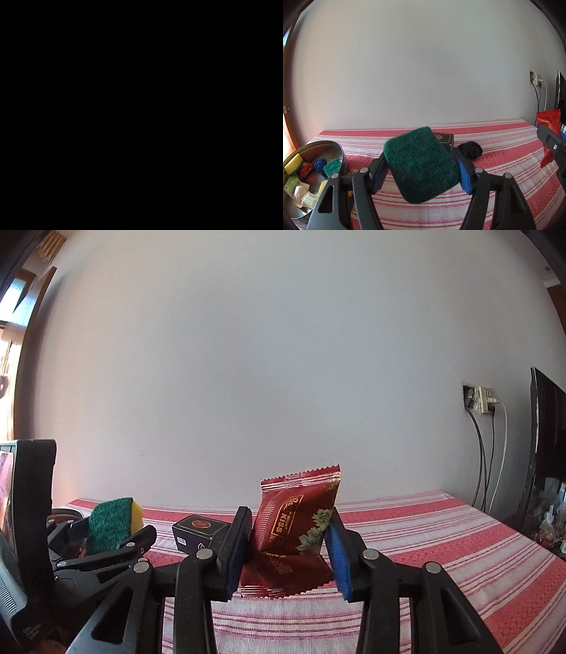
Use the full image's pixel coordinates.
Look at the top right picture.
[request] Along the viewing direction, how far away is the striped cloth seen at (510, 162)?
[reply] approx. 7.4 inches
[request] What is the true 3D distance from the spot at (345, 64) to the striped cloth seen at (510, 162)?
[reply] approx. 26.2 inches
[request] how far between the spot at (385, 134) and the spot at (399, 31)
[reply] approx. 15.6 inches
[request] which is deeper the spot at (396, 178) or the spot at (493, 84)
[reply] the spot at (493, 84)
